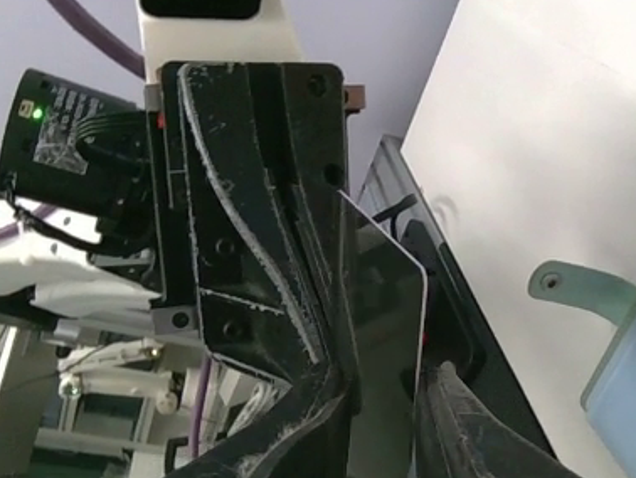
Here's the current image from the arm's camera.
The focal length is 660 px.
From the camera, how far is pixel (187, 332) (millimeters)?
246 millimeters
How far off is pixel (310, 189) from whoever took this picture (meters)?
0.217 meters
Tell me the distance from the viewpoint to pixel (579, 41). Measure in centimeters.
39.6 centimeters
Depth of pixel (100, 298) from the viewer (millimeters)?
515 millimeters
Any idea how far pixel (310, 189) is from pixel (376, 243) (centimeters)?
8.0 centimeters
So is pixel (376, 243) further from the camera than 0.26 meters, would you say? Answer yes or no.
no
